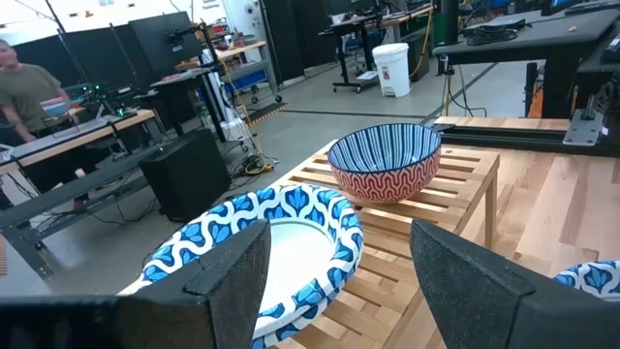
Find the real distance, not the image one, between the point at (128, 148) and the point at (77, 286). Estimated: 125.4 cm.
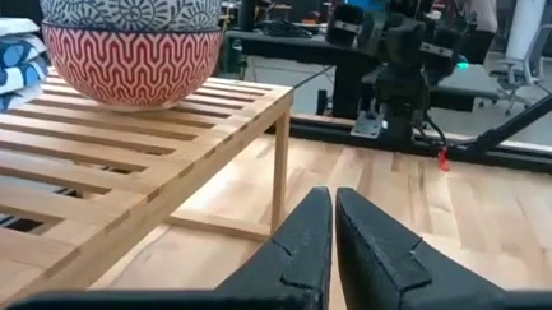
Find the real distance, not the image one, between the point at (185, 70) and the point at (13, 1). Estimated: 540.7 cm.
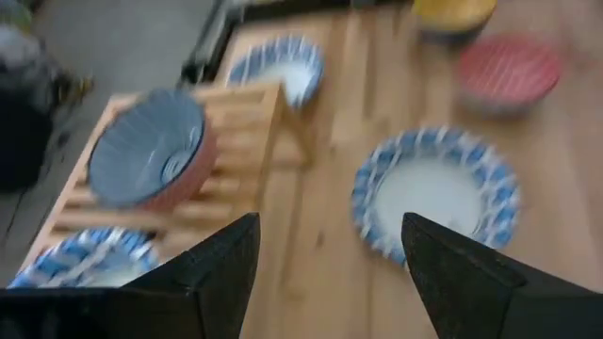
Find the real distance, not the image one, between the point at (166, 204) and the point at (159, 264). Estimated: 4.8 cm.
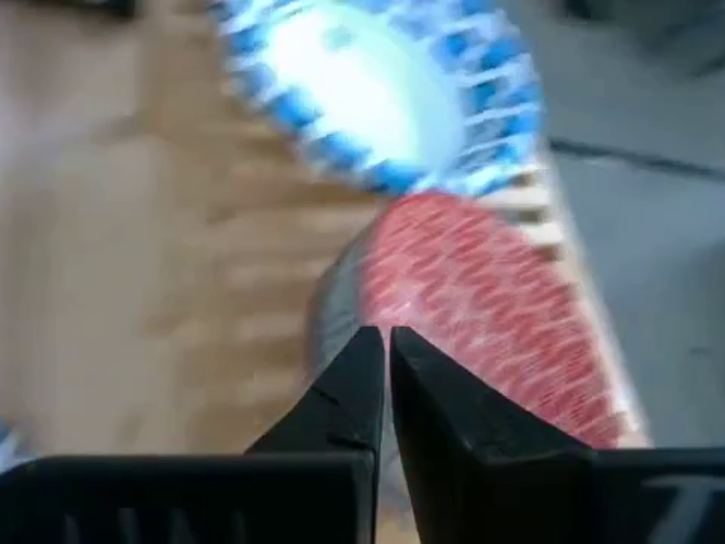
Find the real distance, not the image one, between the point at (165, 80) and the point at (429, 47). Estimated: 25.4 cm.
